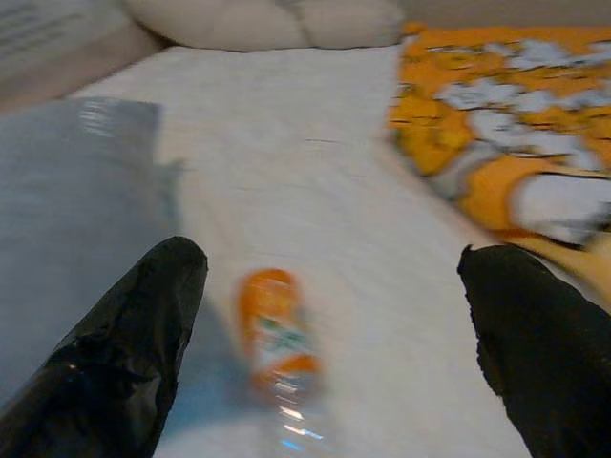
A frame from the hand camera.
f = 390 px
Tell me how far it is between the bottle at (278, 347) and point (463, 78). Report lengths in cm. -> 71.0
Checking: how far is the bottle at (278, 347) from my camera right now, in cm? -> 28.2
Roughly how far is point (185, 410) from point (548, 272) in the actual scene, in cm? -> 28.2
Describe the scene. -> A blurry view shows a pale, cloth-like surface with a small clear bottle that has an orange top and a colourful label. A grey-blue item lies on the left, and an orange, white and grey patterned fabric lies at the upper right. Two black gripper fingers reach in from the lower corners.
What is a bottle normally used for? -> It is used for holding liquids.
